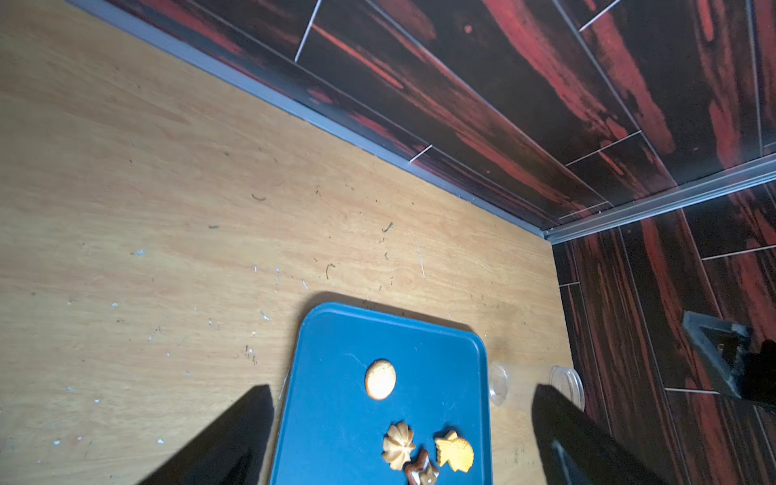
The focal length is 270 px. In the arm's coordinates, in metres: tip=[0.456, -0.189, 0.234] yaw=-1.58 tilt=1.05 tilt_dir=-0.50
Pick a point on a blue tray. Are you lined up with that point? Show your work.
Blue tray: pixel (335, 423)
Going straight down, the gripper lands at: (250, 381)
Gap right in the picture ≈ 0.089 m
Gap up in the picture ≈ -0.039 m
Picture right, in the arm's axes = (cos(yaw), sin(yaw)) = (cos(-1.58), sin(-1.58)) = (-0.009, -1.000)
Picture up, in the arm's axes = (-sin(yaw), cos(yaw)) = (1.000, -0.009)
Move = gap right × picture right + gap up × picture up = 0.089 × (-0.009, -1.000) + (-0.039) × (1.000, -0.009) = (-0.040, -0.089) m
Target = tip + move = (0.456, -0.189) + (-0.040, -0.089) = (0.416, -0.278) m
Distance to move = √((-0.040)² + (-0.089)²) = 0.098 m
Lined up (within 0.02 m)? 0.098 ≥ 0.02, so no
